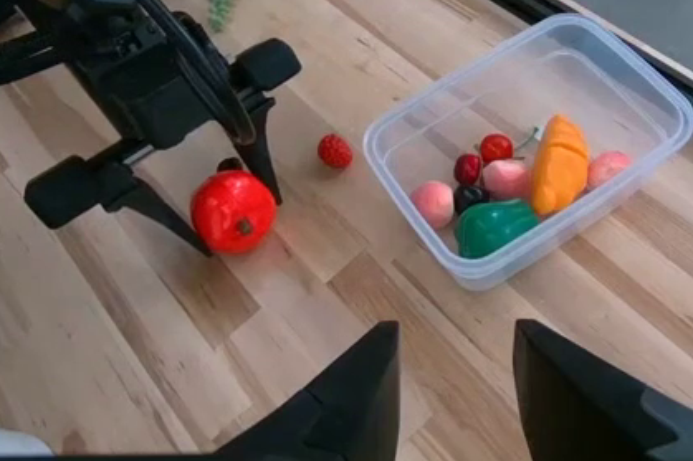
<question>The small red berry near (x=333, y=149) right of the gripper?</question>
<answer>no</answer>
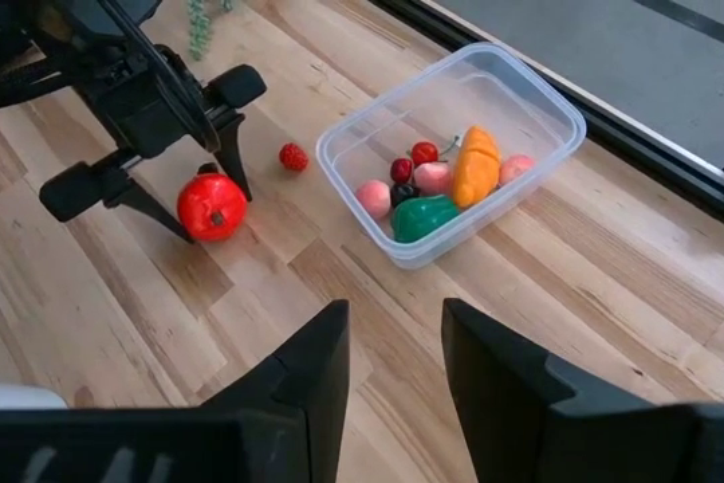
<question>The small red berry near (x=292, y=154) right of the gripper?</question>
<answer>no</answer>
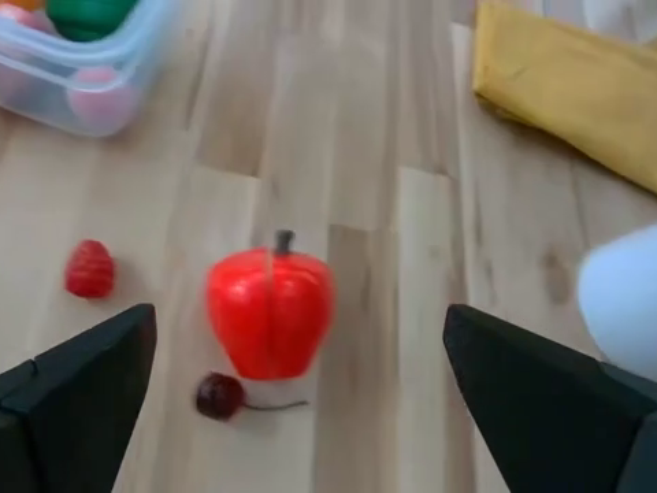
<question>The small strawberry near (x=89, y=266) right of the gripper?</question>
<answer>no</answer>
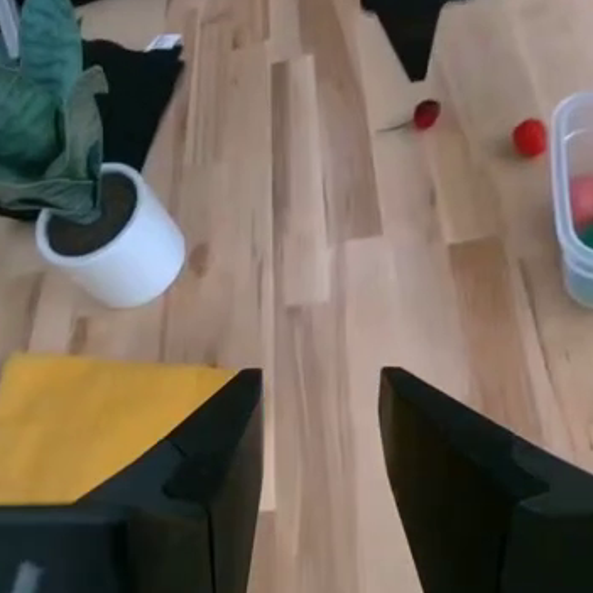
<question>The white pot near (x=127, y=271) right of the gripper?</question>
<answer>no</answer>
